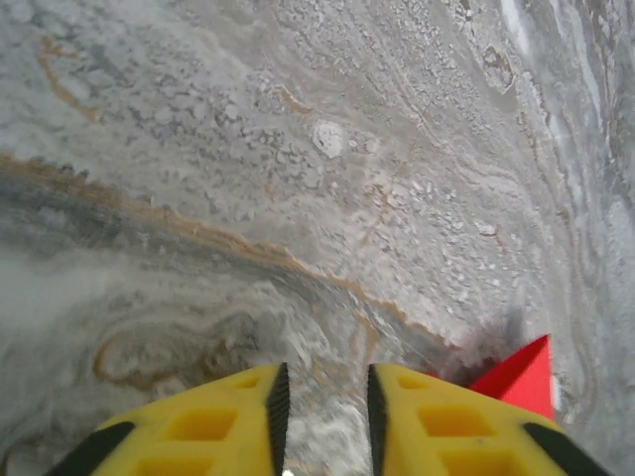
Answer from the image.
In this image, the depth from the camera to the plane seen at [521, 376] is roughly fourteen centimetres.
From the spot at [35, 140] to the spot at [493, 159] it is fifteen centimetres.
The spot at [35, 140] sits seven centimetres from the camera.
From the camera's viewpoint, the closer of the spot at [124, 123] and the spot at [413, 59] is the spot at [124, 123].
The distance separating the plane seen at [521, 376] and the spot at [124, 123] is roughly fifteen centimetres.
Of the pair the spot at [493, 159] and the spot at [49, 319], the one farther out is the spot at [493, 159].
